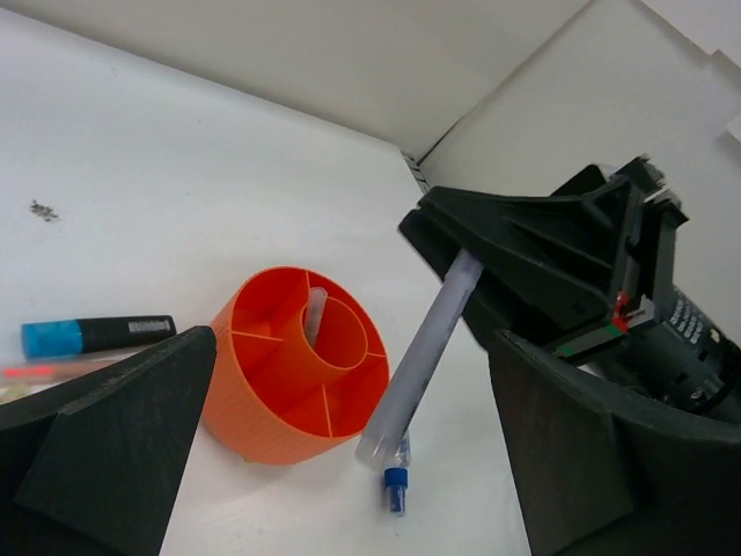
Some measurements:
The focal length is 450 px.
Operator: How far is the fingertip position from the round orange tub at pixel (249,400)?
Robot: 17.5cm
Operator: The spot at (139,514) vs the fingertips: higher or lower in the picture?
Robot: lower
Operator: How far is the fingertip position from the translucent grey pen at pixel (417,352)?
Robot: 2.3cm
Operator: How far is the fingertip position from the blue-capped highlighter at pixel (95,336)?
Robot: 26.3cm
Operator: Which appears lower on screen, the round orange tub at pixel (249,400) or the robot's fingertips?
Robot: the round orange tub at pixel (249,400)
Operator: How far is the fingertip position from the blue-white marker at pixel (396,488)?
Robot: 32.4cm
